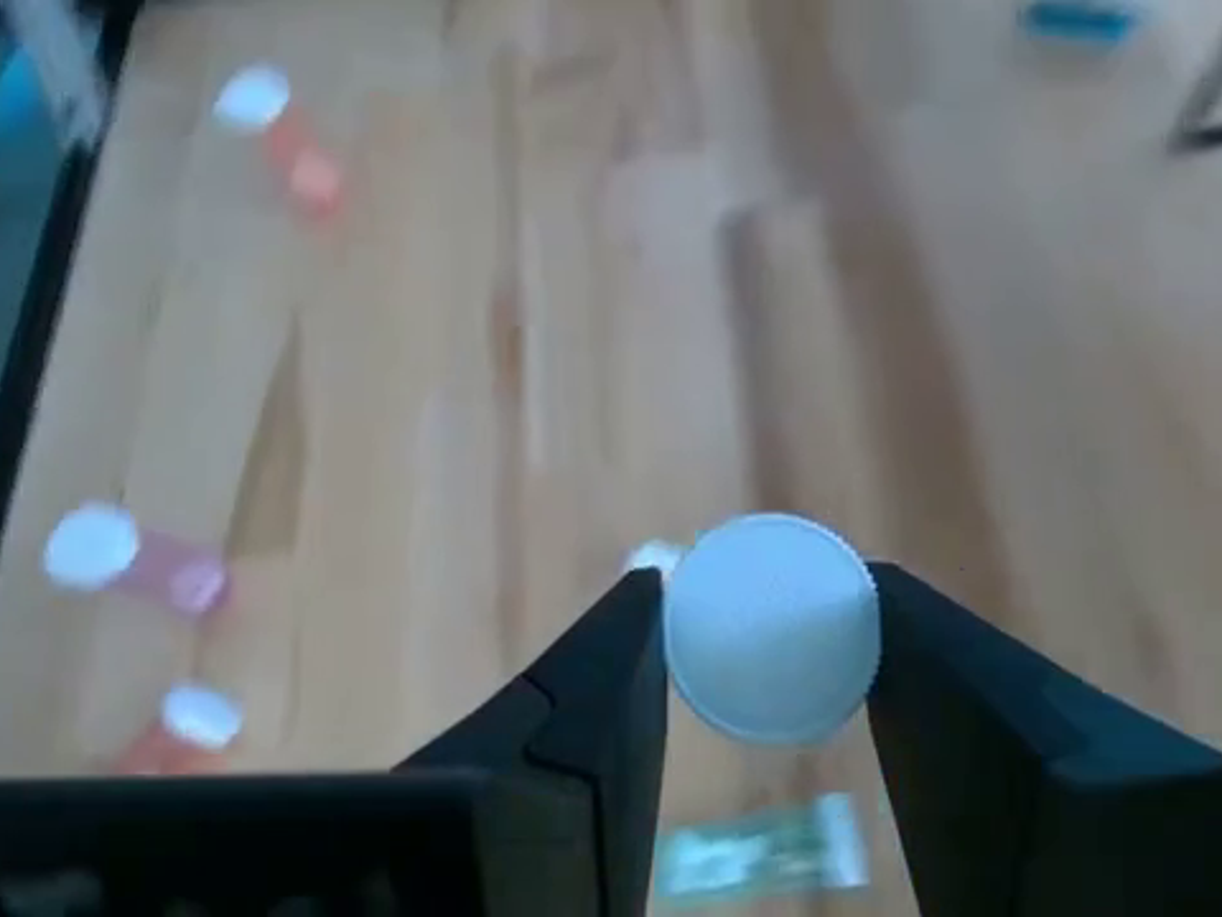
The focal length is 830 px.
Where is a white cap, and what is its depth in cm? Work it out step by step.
Location: (767, 589)
Edges: (772, 515), (772, 742)
Size in pixels = 742 - 515 = 227 px
Actual size ~ 2.6 cm
Depth = focal length * actual size / size in pixels = 830 * 2.6 / 227 = 9.5 cm
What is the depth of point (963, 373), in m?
0.318
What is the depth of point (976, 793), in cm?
7.0
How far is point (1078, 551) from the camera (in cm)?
28.7
